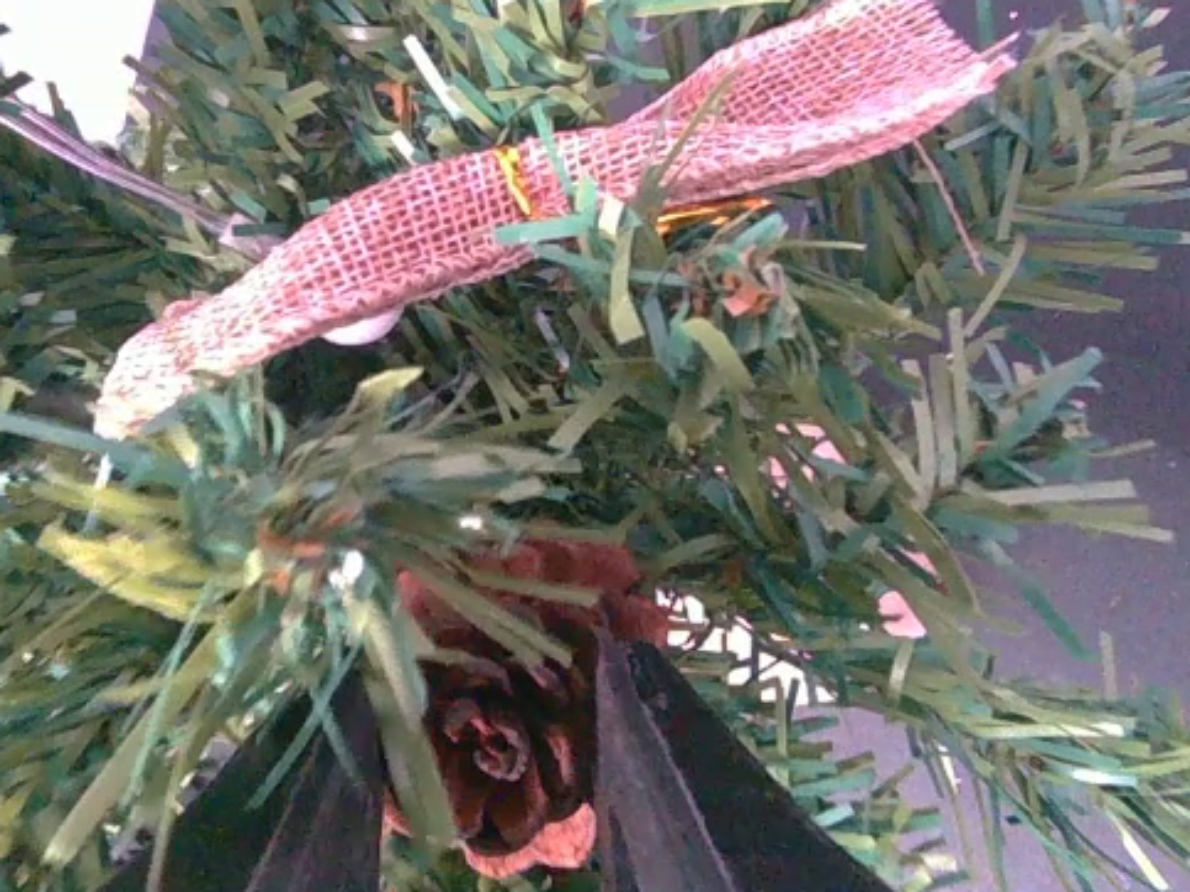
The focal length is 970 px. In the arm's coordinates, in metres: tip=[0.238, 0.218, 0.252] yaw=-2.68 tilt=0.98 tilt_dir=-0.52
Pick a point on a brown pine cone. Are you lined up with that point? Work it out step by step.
Brown pine cone: at (484, 708)
Where the gripper would land if lowered straight down: (488, 691)
Offset right in the image ≈ 0.000 m
Offset up in the image ≈ -0.001 m
Image right, in the arm's axes = (cos(yaw), sin(yaw)) = (cos(-2.68), sin(-2.68)) = (-0.895, -0.445)
Image up, in the arm's axes = (-sin(yaw), cos(yaw)) = (0.445, -0.895)
Move = offset right × image right + offset up × image up = 0.000 × (-0.895, -0.445) + (-0.001) × (0.445, -0.895) = (0.000, 0.001) m
Target = tip + move = (0.238, 0.218) + (0.000, 0.001) = (0.238, 0.219) m
Length of the move = √(0.000² + 0.001²) = 0.001 m
Lined up (within 0.02 m)? 0.001 < 0.02, so yes
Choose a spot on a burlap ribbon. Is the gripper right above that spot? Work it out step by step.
Burlap ribbon: at (829, 92)
Where the gripper would land if lowered straight down: (488, 691)
Offset right in the image ≈ 0.032 m
Offset up in the image ≈ 0.069 m
Image right, in the arm's axes = (cos(yaw), sin(yaw)) = (cos(-2.68), sin(-2.68)) = (-0.895, -0.445)
Image up, in the arm's axes = (-sin(yaw), cos(yaw)) = (0.445, -0.895)
Move = offset right × image right + offset up × image up = 0.032 × (-0.895, -0.445) + 0.069 × (0.445, -0.895) = (0.002, -0.076) m
Target = tip + move = (0.238, 0.218) + (0.002, -0.076) = (0.240, 0.142) m
Length of the move = √(0.002² + (-0.076)²) = 0.076 m
Lined up (within 0.02 m)? 0.076 ≥ 0.02, so no
